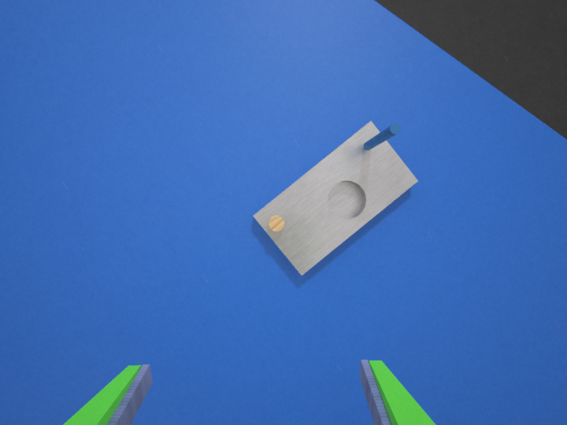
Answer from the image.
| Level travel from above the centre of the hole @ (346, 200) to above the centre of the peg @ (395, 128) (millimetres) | 55 |
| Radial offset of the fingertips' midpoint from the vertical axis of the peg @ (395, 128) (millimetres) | 144 |
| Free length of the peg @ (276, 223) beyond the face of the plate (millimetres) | 11 |
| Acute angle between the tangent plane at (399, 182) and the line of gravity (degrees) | 90 |
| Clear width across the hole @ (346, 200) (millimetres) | 37 |
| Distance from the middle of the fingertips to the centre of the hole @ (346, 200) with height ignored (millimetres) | 95 |
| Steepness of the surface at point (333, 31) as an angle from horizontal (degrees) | 0 |
